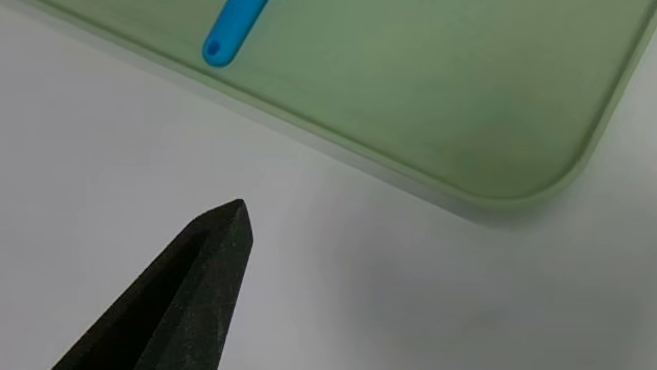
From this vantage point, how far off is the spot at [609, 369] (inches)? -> 8.5
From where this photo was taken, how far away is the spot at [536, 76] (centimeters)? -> 25.9
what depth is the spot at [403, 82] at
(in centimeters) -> 27.7
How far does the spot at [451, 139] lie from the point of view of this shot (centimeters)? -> 26.2
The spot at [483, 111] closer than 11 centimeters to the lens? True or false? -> false
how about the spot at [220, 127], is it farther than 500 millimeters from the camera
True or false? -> false
